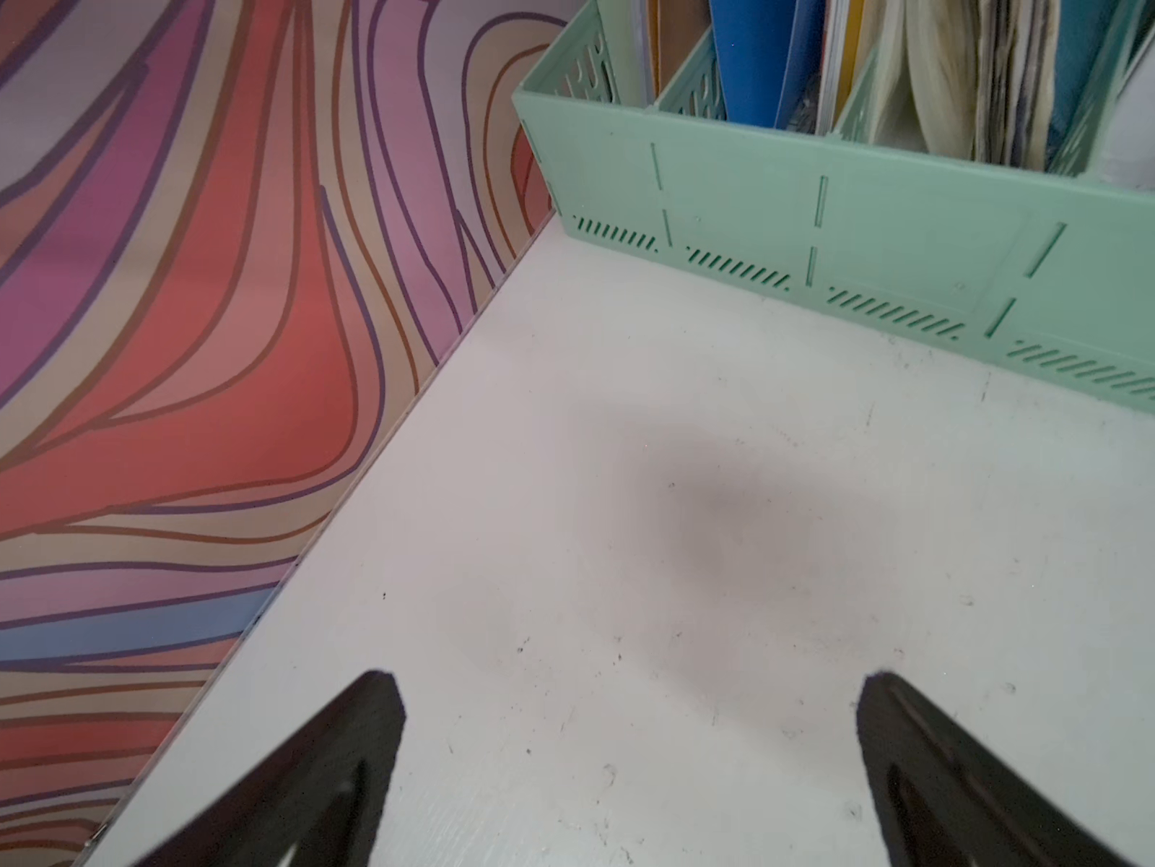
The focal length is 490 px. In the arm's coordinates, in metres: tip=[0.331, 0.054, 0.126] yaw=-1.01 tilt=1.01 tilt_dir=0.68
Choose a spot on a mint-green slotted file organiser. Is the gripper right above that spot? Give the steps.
Mint-green slotted file organiser: at (1146, 299)
Where the gripper would land: (682, 715)
Gap right in the picture ≈ 0.184 m
Gap up in the picture ≈ 0.122 m
Picture right, in the arm's axes = (cos(yaw), sin(yaw)) = (cos(-1.01), sin(-1.01)) = (0.532, -0.847)
Picture up, in the arm's axes = (-sin(yaw), cos(yaw)) = (0.847, 0.532)
Move = gap right × picture right + gap up × picture up = 0.184 × (0.532, -0.847) + 0.122 × (0.847, 0.532) = (0.201, -0.091) m
New position = tip + move = (0.331, 0.054) + (0.201, -0.091) = (0.532, -0.037) m
Length of the move = √(0.201² + (-0.091)²) = 0.221 m
Lined up (within 0.02 m)? 0.221 ≥ 0.02, so no
